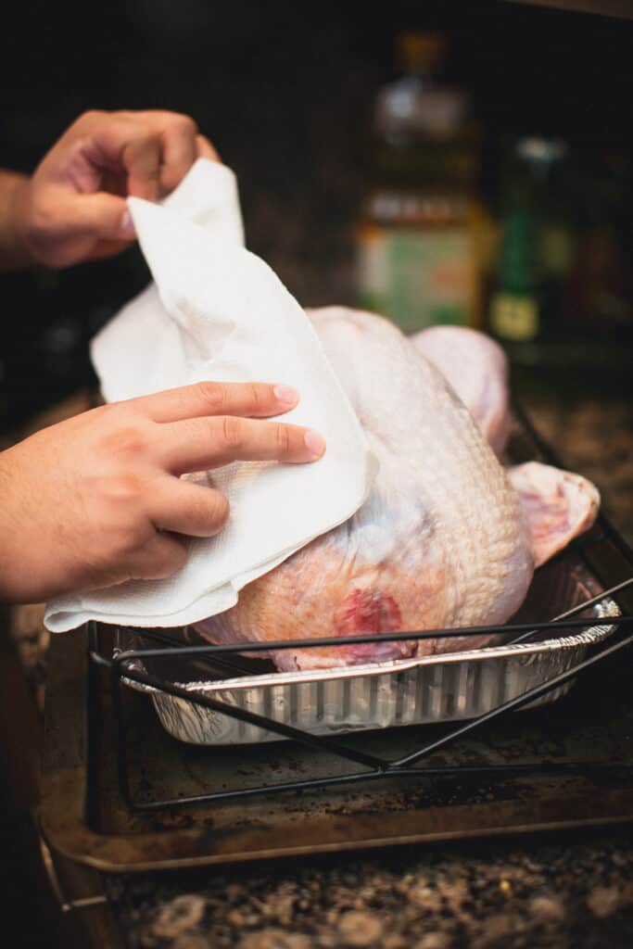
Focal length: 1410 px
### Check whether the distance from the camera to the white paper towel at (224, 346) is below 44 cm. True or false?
false

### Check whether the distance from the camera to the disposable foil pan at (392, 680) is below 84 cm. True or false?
true

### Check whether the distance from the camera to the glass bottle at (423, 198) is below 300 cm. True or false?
true

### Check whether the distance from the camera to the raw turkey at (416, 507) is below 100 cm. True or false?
true

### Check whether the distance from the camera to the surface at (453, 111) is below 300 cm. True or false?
true

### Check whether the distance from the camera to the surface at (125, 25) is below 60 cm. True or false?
false

